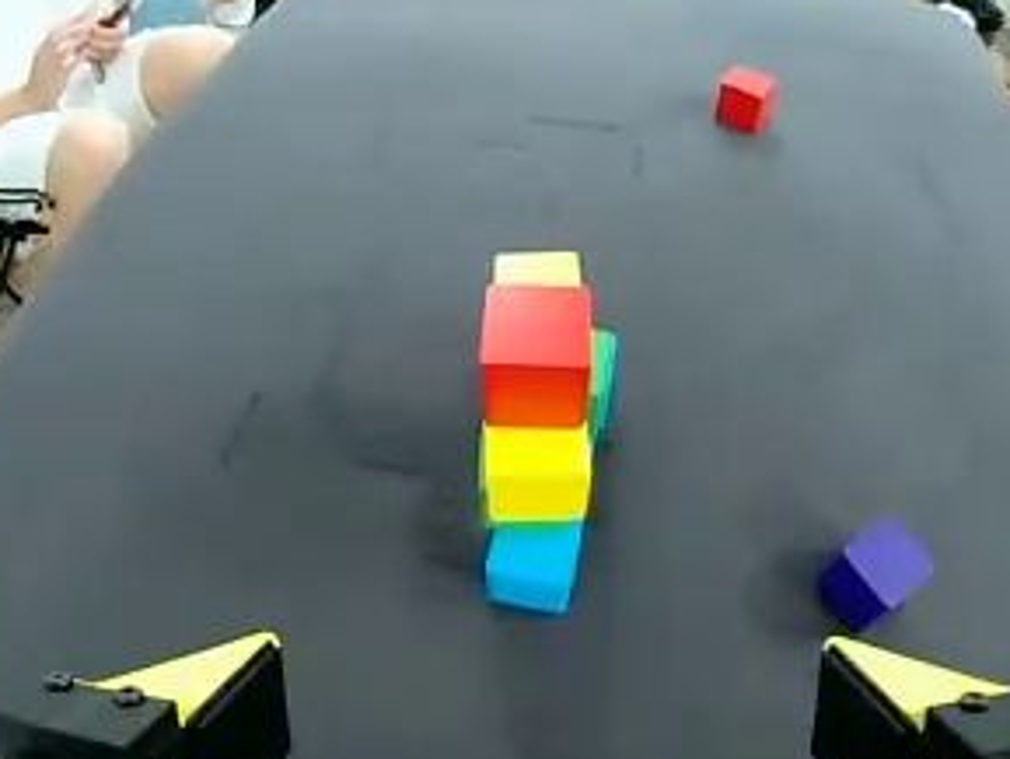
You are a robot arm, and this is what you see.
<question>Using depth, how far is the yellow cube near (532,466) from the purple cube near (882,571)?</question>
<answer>Around 146 mm.</answer>
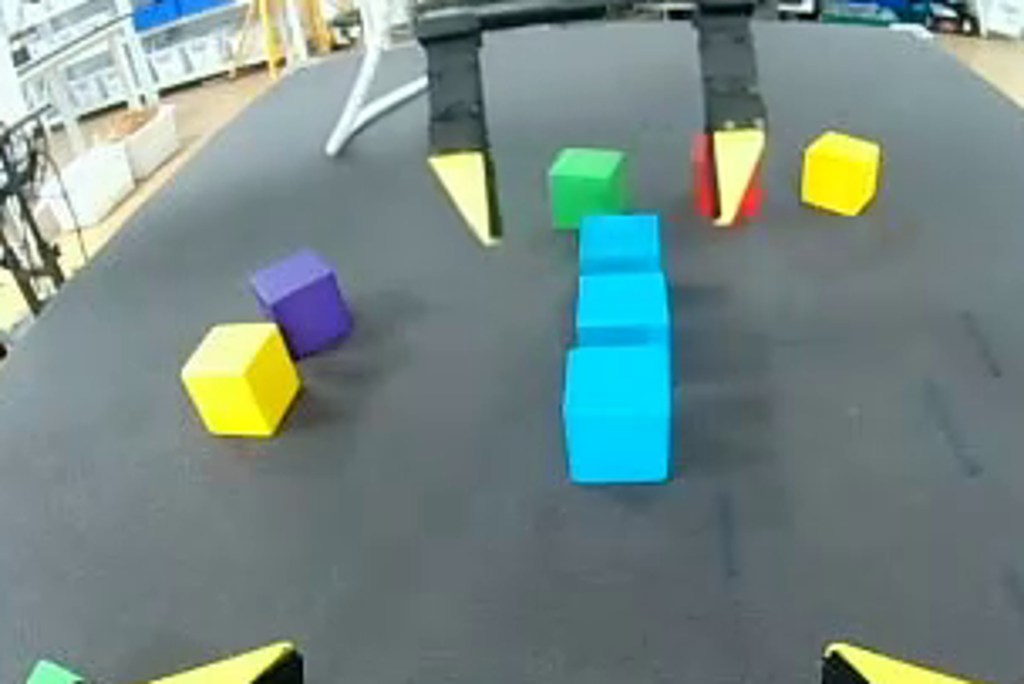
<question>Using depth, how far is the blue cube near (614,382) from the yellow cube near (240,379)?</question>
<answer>Around 129 mm.</answer>
